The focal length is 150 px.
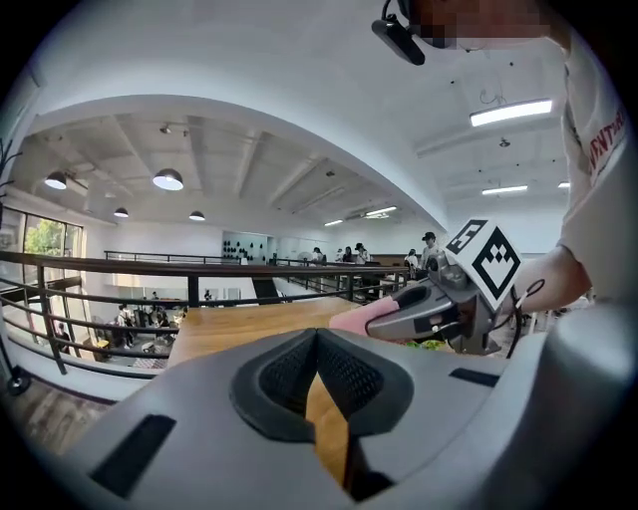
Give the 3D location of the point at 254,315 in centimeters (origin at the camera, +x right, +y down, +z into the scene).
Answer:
(-29.4, 28.6, 67.1)

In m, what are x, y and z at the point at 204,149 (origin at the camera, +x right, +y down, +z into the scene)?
(-2.707, -2.605, 2.729)

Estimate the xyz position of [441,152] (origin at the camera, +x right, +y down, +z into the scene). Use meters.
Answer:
(2.752, -2.275, 2.349)

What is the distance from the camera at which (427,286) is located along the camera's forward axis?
172 mm

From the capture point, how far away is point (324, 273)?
1.185 metres

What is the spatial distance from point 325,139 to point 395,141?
5.933 ft

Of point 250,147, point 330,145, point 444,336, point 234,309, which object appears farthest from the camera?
point 250,147

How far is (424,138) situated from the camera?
7.371 feet

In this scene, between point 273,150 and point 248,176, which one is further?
point 248,176

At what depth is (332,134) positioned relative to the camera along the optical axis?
1187 mm

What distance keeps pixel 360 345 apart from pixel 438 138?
4.075 metres

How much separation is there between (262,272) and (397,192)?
7.065ft

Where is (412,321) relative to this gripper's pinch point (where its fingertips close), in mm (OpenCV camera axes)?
(97, 18, 31)

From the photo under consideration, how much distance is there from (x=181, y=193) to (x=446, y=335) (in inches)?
263.54

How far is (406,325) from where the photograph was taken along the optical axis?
0.473ft

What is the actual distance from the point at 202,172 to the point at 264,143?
2321 mm

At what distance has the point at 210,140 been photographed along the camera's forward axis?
2516 millimetres

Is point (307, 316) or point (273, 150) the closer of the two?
point (307, 316)

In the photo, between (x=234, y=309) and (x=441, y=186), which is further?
(x=441, y=186)

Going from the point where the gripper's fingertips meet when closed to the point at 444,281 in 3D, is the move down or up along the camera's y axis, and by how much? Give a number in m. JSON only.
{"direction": "up", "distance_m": 0.023}

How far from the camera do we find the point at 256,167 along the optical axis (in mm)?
3841

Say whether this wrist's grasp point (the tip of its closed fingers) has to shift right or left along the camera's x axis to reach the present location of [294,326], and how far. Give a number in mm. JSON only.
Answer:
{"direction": "left", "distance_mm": 97}

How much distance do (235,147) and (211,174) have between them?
1.547 m

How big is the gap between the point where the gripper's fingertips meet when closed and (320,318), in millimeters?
654

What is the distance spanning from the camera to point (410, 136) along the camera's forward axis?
2304 mm

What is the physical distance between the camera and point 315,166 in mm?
3616

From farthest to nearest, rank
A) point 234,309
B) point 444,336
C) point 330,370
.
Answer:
1. point 234,309
2. point 444,336
3. point 330,370
